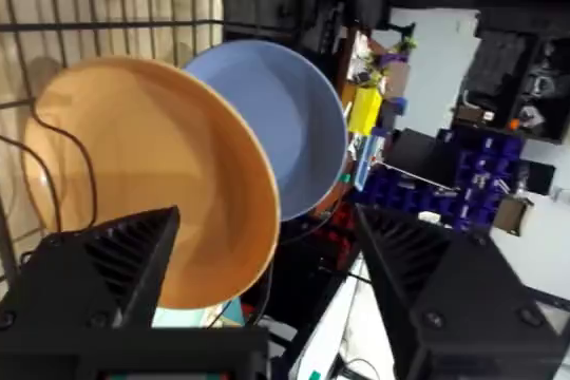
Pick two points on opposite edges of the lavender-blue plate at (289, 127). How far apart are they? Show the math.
True size ≈ 15.5 cm
Edge pixels: (234, 41), (329, 187)
Size in the image = √((329 - 234)² + (187 - 41)²) = 174 px
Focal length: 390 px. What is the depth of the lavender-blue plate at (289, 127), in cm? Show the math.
Distance from the camera = focal length · true size / size in the image = 390 · 15.5 / 174 = 34.7 cm
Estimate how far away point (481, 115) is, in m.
3.23
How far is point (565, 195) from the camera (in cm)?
332.0
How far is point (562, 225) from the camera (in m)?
3.39
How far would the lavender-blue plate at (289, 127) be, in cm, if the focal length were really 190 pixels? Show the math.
Distance from the camera = focal length · true size / size in the image = 190 · 15.5 / 174 = 16.9 cm
